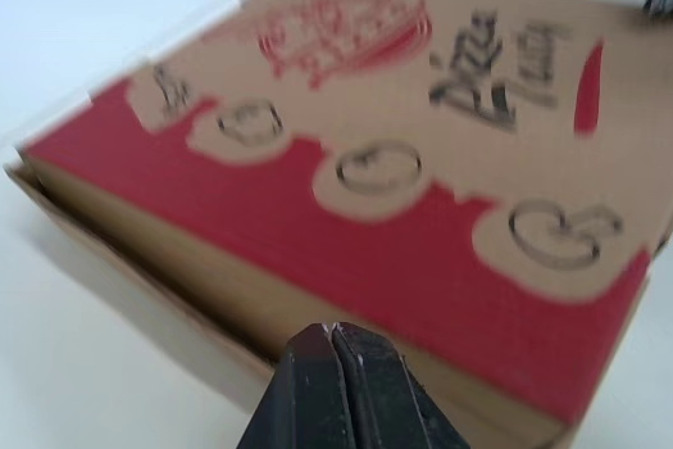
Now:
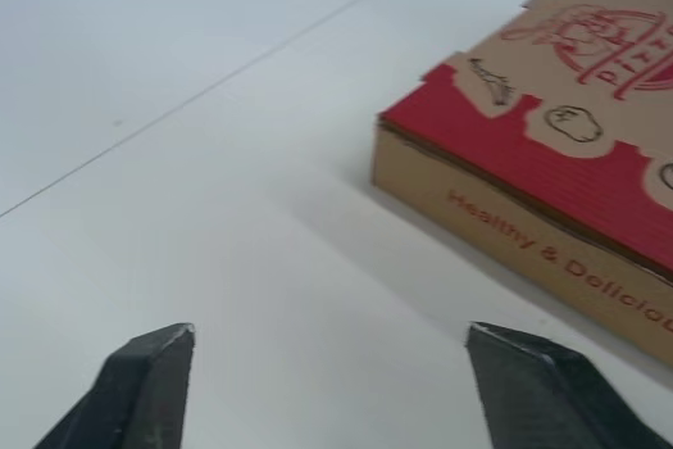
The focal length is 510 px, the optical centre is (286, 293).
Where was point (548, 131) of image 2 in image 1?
[216, 137]
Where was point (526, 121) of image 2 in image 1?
[194, 129]
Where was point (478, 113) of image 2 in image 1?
[142, 130]
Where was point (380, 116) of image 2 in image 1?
[22, 154]
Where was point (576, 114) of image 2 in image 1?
[257, 112]
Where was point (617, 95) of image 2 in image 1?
[314, 85]
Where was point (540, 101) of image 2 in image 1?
[219, 103]
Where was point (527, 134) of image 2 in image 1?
[191, 144]
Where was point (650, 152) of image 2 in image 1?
[332, 142]
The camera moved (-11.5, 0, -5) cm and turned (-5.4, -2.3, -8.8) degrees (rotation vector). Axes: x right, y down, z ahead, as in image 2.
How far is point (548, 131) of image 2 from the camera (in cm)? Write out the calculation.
Same point in image 1: (216, 137)
Lens distortion: small
Without the rotation = (216, 137) rotated by (5.4, 2.3, 8.8) degrees = (264, 76)
Shift in x = 264 - 548 = -284 px
Pixels from centre = 264 - 286 = -22 px
Depth = (focal length * move right - pixels from centre * move ahead) / shift = (510 * (-11.5) - (-22) * (-5)) / (-284) = (-5865 - 110) / (-284) = -5975 / (-284) = 21.0 cm
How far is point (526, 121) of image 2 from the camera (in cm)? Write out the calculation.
Same point in image 1: (194, 129)
Lens distortion: small
Without the rotation = (194, 129) rotated by (5.4, 2.3, 8.8) degrees = (243, 64)
Shift in x = 243 - 526 = -283 px
Pixels from centre = 243 - 286 = -43 px
Depth = (focal length * move right - pixels from centre * move ahead) / shift = (510 * (-11.5) - (-43) * (-5)) / (-283) = (-5865 - 215) / (-283) = -6080 / (-283) = 21.5 cm
